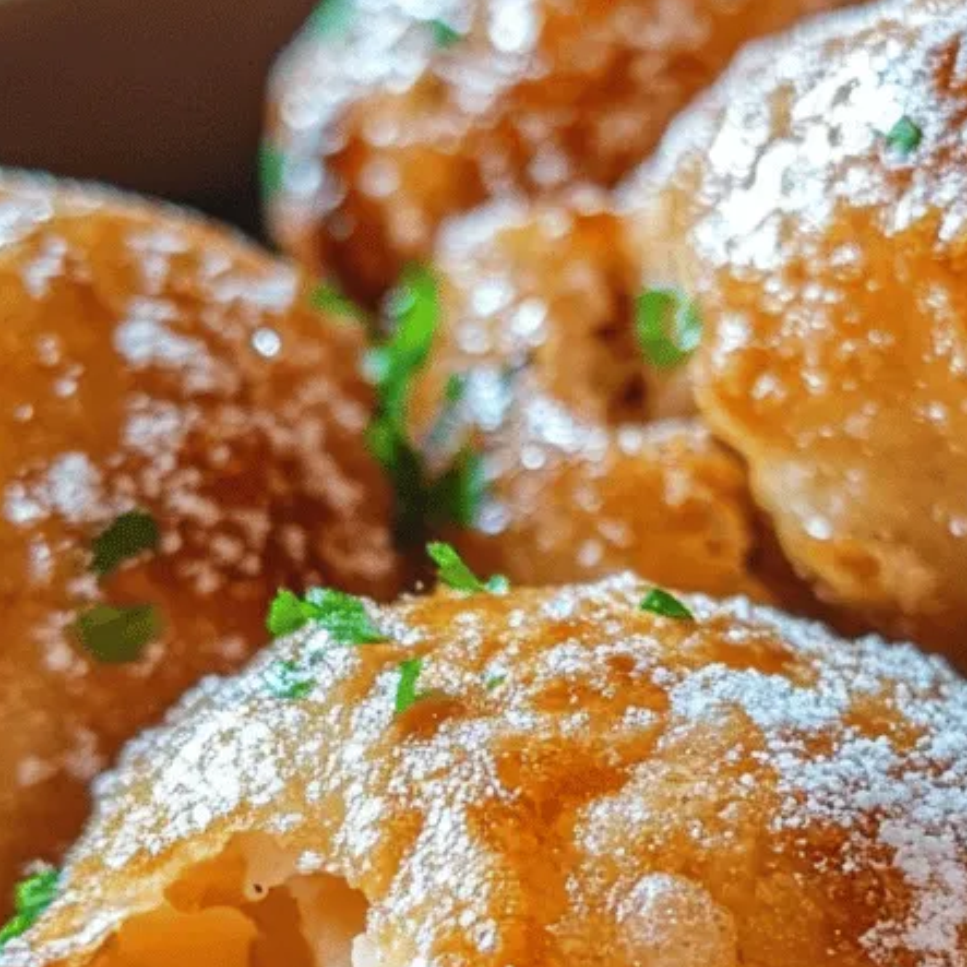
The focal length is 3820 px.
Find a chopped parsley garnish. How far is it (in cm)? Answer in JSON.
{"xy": [396, 415], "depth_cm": 18.8}
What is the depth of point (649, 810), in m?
0.148
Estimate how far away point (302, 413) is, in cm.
18.1
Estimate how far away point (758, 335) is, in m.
0.164
